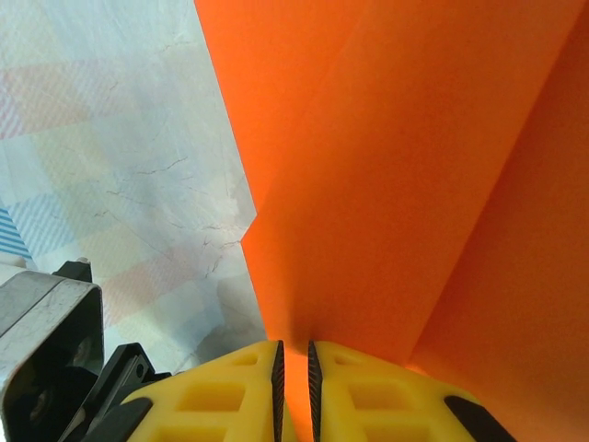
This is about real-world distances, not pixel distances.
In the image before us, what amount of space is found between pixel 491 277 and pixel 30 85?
24.1 centimetres

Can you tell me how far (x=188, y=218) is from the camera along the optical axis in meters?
0.140

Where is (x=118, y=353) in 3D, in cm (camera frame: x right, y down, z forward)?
(-8.1, 6.2, 16.9)

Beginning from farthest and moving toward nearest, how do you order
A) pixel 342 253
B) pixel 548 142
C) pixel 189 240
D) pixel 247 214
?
pixel 189 240
pixel 247 214
pixel 342 253
pixel 548 142

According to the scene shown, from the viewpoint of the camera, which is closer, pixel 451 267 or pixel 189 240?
pixel 451 267

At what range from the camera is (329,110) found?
2.70 inches

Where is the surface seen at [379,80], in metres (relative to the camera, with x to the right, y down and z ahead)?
(0.015, -0.024, 0.061)

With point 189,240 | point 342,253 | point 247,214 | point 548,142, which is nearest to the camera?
point 548,142

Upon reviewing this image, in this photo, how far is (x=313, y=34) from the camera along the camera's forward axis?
0.072 meters

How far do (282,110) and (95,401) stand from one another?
13.9 cm

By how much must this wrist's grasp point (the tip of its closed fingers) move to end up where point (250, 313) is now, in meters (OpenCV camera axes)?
(-0.017, 0.000, 0.046)

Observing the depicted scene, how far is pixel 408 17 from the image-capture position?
0.183 feet

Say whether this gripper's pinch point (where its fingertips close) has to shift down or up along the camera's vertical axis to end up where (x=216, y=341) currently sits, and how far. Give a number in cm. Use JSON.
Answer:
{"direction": "down", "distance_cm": 2.2}

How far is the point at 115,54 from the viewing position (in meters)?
0.126

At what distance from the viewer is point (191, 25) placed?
0.311 feet

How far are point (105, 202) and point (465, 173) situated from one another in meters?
0.188

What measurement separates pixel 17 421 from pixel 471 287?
0.368ft

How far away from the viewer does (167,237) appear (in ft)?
0.528

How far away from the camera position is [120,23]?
116 mm

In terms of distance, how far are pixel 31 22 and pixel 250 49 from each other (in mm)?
145

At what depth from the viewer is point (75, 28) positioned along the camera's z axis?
138 mm

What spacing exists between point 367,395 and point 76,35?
0.527ft

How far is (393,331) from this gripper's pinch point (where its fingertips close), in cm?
2.6

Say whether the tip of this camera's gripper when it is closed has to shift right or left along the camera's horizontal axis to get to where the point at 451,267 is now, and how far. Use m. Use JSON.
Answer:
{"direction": "right", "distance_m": 0.030}

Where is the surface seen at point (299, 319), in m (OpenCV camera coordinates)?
(0.002, 0.026, 0.095)

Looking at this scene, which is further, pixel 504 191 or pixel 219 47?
pixel 219 47

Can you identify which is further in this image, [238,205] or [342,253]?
[238,205]
